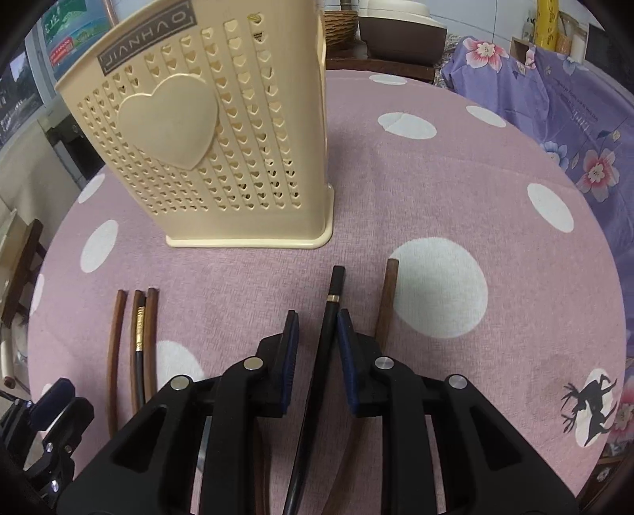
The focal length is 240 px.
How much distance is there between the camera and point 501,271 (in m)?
0.135

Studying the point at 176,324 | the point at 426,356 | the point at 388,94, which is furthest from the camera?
the point at 388,94

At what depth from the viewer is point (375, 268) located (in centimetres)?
14.6

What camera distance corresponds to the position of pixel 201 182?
0.114 meters

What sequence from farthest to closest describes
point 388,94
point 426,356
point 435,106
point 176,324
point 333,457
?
point 388,94, point 435,106, point 176,324, point 426,356, point 333,457

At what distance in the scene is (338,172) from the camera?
7.80 inches

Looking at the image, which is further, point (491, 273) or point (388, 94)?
point (388, 94)

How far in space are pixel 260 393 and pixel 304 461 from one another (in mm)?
62

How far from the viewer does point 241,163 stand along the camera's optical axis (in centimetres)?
10.5

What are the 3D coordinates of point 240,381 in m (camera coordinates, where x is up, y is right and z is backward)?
(-0.041, -0.025, -0.069)

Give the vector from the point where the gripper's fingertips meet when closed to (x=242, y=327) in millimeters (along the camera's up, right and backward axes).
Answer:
(-5, -45, -4)

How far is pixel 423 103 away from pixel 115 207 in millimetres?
439

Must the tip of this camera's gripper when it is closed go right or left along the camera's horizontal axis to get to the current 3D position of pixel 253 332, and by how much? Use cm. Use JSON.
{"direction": "left", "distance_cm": 3.8}

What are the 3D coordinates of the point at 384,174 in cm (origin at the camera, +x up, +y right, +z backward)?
(6.9, 5.6, -19.3)

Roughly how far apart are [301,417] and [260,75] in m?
0.149

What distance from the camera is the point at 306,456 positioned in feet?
0.296

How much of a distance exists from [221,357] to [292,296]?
0.182 feet

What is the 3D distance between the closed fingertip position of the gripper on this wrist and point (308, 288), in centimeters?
2.3

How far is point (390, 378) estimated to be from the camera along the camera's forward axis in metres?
0.070

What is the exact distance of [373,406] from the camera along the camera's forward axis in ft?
0.213

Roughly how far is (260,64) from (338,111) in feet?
0.785

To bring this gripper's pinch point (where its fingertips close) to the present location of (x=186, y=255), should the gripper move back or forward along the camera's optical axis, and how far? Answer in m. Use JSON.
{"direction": "forward", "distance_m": 0.036}

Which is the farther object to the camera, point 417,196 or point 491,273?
point 417,196

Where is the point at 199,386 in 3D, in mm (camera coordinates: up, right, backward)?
(-45, -41, -69)

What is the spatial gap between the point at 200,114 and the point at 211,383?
103mm

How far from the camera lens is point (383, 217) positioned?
16.7 centimetres

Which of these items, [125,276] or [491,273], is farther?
[125,276]
